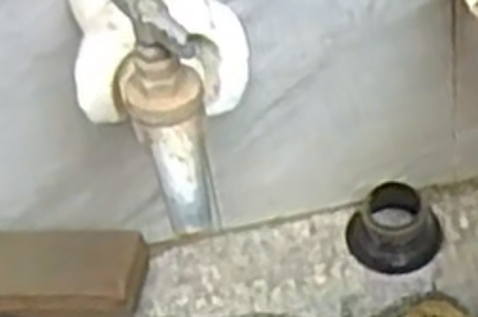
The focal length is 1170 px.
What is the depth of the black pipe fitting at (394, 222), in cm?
68.9
